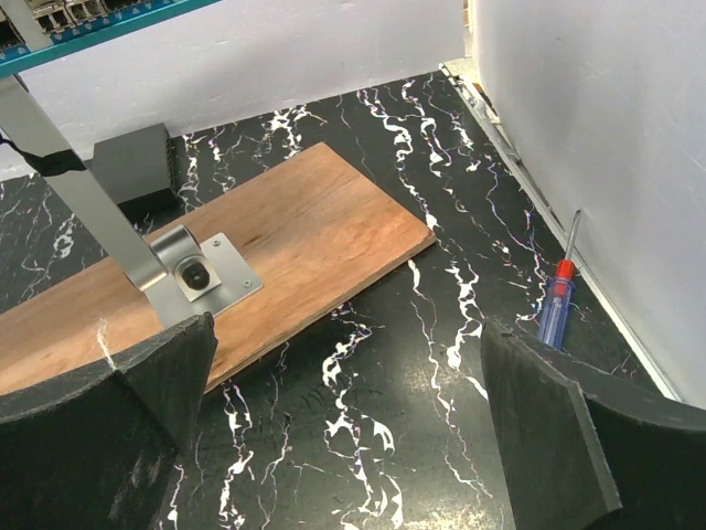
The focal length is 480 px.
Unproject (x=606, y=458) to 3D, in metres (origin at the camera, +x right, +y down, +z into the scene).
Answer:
(0.039, 0.029, 0.071)

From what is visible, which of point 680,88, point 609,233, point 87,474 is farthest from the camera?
point 609,233

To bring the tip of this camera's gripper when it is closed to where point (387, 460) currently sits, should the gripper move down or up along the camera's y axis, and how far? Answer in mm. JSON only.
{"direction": "down", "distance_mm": 130}

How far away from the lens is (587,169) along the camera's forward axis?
435 mm

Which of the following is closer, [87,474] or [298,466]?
[87,474]

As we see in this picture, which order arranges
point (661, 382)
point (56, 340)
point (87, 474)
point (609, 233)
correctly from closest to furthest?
point (87, 474) → point (661, 382) → point (609, 233) → point (56, 340)

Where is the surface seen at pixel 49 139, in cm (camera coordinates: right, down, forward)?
(-21.8, -9.0, 34.9)

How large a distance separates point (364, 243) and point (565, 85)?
24.1cm

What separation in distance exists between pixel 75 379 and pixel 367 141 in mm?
563

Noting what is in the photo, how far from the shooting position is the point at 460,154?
578 mm

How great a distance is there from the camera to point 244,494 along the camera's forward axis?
363mm

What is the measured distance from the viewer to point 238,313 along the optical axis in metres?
0.46

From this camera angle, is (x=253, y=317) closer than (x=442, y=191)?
Yes

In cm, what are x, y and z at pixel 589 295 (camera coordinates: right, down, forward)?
(21.2, 2.7, 42.0)

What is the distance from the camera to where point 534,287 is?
43.9 cm

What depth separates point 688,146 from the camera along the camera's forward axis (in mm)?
299

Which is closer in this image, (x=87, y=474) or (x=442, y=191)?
(x=87, y=474)

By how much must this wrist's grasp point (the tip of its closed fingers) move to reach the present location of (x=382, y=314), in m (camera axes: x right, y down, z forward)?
(0.031, 0.027, 0.298)

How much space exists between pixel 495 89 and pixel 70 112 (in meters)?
0.58

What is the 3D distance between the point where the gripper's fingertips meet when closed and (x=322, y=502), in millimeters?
254

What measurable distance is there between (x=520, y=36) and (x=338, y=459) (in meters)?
0.46

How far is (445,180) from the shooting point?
0.55m

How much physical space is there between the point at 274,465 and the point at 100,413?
0.31 meters

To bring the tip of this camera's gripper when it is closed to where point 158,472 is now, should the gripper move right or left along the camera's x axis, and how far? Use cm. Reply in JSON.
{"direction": "left", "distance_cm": 4.2}

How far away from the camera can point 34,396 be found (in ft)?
0.28

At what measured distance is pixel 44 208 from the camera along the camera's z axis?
64.1 cm

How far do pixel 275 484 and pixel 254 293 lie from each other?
0.18 meters
